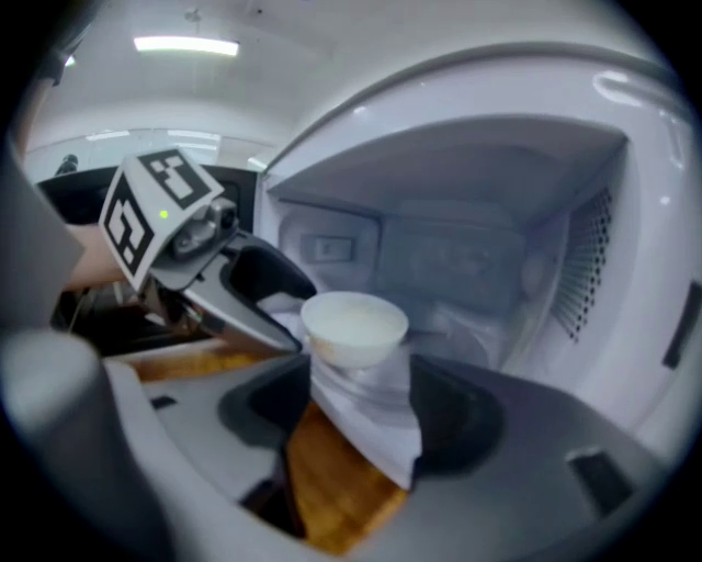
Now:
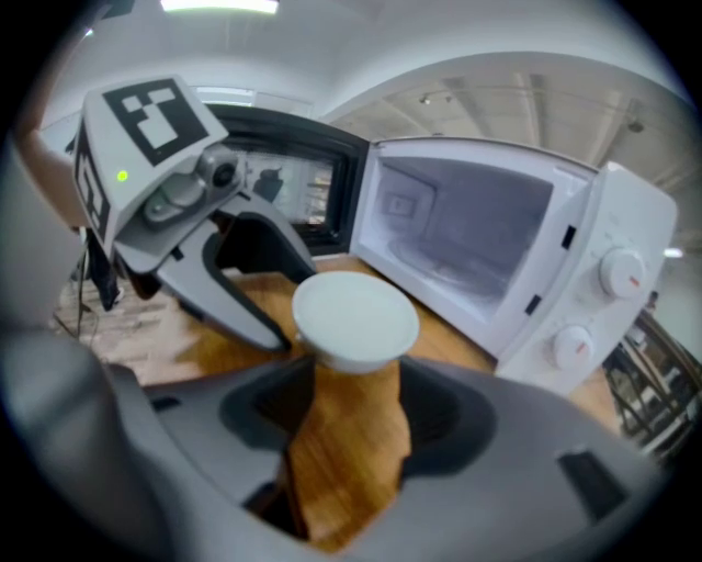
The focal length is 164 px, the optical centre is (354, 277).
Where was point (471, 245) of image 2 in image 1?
[434, 287]
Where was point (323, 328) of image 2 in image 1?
moved
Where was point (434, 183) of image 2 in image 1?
[374, 213]
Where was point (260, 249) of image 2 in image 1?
moved
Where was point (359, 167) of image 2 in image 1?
[243, 210]
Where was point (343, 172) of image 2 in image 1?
hidden
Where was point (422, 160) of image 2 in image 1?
[309, 180]
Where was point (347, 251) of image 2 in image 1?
hidden
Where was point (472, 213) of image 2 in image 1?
[429, 245]
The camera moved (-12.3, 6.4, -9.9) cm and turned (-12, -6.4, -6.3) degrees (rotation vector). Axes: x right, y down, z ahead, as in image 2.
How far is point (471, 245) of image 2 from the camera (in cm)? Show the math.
In image 1: (434, 287)
Lens distortion: too large to triangulate
Depth ≈ 39.7 cm
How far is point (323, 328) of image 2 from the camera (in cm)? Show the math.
In image 1: it moved, so can't triangulate
Depth ≈ 11.0 cm
